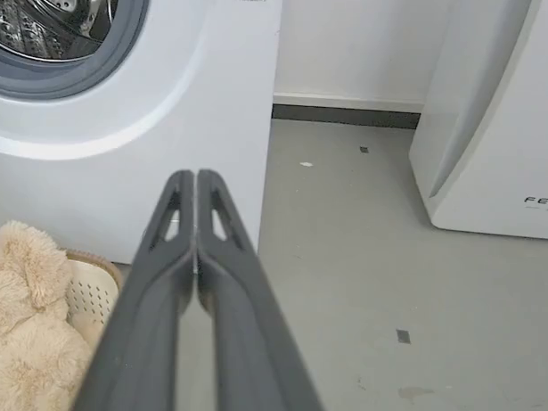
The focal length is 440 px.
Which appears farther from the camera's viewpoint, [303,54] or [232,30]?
[303,54]

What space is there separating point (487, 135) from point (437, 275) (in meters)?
0.233

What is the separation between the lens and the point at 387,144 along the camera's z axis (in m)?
1.027

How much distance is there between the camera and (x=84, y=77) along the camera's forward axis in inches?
18.46

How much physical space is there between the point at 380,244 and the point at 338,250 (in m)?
0.076

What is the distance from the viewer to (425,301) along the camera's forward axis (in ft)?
2.394

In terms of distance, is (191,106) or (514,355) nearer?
(191,106)

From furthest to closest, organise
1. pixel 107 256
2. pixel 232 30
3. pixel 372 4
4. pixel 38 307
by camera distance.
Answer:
1. pixel 372 4
2. pixel 107 256
3. pixel 38 307
4. pixel 232 30

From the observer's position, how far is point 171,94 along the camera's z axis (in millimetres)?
478

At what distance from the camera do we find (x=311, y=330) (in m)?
0.671

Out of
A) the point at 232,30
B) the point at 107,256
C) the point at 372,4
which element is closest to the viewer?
the point at 232,30

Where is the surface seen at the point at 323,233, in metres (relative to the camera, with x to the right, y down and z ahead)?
(0.084, 0.046, 0.816)

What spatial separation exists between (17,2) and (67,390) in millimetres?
614

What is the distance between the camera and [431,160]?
820mm

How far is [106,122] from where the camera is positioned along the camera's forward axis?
0.508 metres

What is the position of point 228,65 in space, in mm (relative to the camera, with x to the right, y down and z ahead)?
(-46, -144, 437)

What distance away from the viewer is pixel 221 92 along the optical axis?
0.460m

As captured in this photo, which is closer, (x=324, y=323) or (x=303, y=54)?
(x=324, y=323)

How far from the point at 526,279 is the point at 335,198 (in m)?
0.319

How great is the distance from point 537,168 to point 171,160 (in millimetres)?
539

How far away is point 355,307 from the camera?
708mm

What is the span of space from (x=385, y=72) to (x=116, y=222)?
667 millimetres

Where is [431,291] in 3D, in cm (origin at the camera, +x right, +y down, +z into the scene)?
(23.6, 12.8, 74.6)
